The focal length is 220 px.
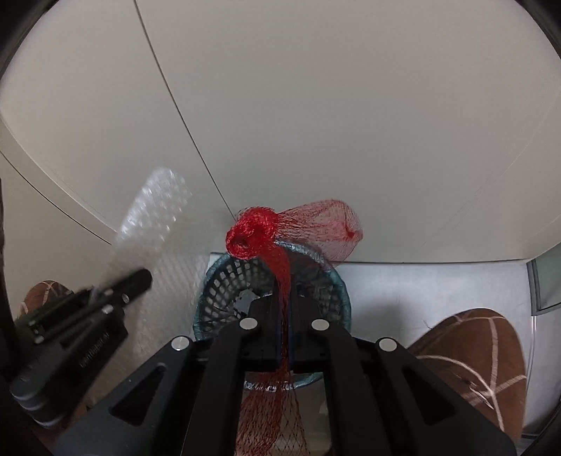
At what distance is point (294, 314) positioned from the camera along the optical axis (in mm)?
90

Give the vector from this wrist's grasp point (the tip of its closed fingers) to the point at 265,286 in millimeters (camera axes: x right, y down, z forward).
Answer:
(-54, 112, 414)

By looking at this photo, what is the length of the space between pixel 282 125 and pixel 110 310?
19.3cm

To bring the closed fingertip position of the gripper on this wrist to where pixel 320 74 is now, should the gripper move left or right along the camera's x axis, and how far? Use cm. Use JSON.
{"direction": "right", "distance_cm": 2.5}

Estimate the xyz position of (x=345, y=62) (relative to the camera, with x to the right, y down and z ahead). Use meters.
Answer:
(0.043, -0.119, 0.117)

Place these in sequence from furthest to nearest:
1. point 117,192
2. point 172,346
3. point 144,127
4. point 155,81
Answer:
point 117,192, point 144,127, point 155,81, point 172,346

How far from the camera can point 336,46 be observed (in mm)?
107

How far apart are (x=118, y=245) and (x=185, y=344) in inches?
4.56

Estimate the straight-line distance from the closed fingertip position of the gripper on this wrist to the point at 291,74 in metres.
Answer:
0.15

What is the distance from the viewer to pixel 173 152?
22.0 cm

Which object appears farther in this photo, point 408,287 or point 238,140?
point 408,287

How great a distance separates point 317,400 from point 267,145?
0.62 m

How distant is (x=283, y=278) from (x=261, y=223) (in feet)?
0.12

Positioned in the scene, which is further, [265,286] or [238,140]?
[265,286]

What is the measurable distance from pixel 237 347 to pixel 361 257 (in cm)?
46.3

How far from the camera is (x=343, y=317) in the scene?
0.33m

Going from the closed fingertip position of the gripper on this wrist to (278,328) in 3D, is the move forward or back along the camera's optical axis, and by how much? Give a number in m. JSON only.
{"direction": "back", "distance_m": 0.047}

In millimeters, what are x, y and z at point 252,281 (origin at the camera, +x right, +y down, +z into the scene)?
(-78, 125, 498)

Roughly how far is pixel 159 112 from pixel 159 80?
39 millimetres

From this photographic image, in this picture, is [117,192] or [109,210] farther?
[109,210]

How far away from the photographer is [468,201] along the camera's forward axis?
0.24 m

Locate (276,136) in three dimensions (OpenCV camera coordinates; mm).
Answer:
(-9, -88, 195)

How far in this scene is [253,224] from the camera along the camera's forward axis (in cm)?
13.0

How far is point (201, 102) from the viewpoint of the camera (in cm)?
15.8

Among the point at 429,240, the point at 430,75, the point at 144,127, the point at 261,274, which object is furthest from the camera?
the point at 261,274

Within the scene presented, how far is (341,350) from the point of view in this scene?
0.208ft

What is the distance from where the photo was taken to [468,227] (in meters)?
0.30
